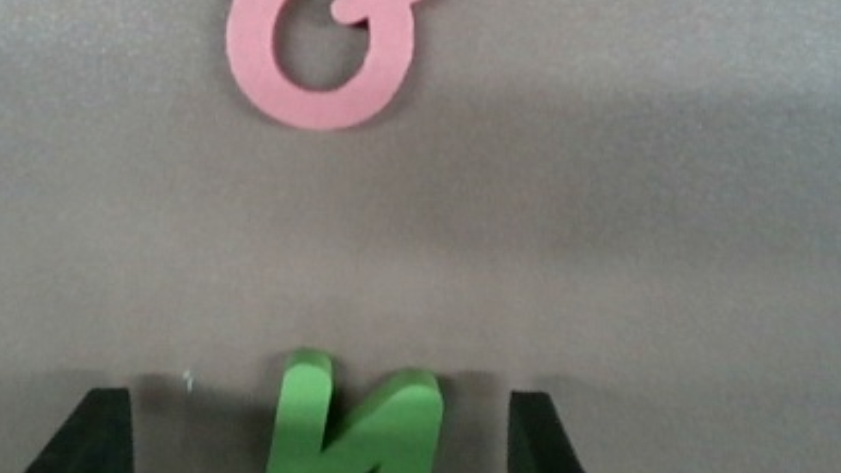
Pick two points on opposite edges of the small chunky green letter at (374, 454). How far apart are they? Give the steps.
True size: about 3.0 cm
Endpoints: (270, 437), (431, 464)
Size in the image = sqrt((431 - 270)^2 + (464 - 437)^2) = 163 px
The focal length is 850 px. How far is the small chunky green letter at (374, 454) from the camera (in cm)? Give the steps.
Depth = focal length * true size / size in the image = 850 * 3.0 / 163 = 15.6 cm
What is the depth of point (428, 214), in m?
0.158
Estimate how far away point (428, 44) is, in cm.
15.6
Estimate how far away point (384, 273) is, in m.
0.159
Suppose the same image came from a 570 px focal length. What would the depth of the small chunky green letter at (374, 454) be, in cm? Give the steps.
Depth = focal length * true size / size in the image = 570 * 3.0 / 163 = 10.5 cm
